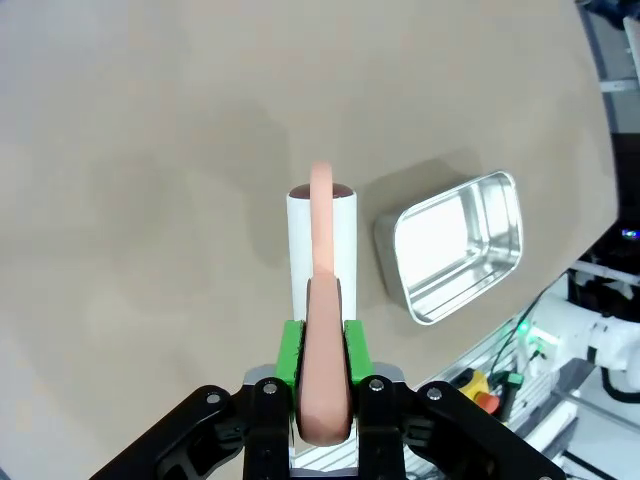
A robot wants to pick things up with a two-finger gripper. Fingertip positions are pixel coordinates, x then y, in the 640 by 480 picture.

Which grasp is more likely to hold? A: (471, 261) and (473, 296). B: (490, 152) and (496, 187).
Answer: A

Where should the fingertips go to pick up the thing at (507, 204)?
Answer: [[440, 165], [444, 210]]

